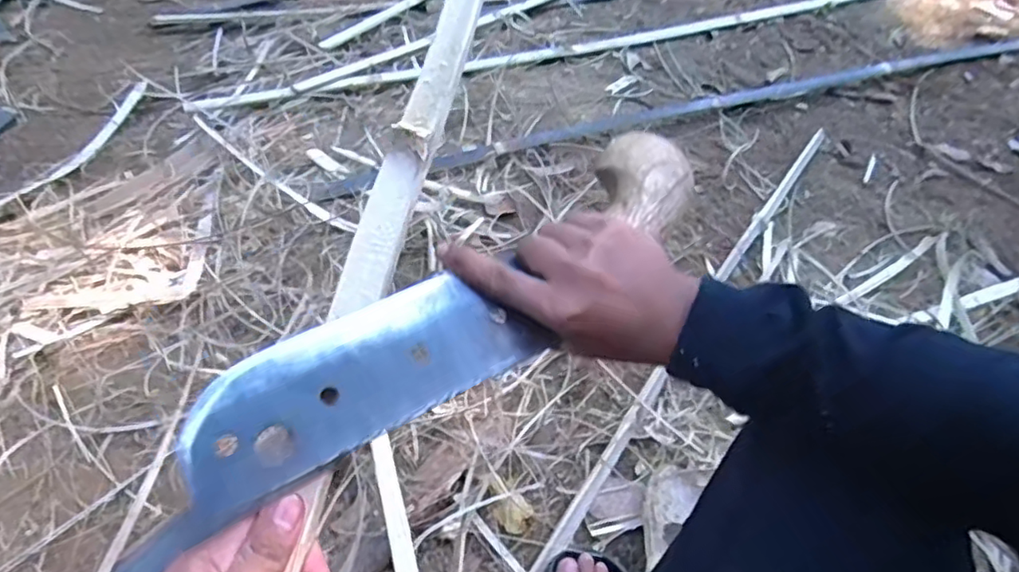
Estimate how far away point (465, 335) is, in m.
0.360
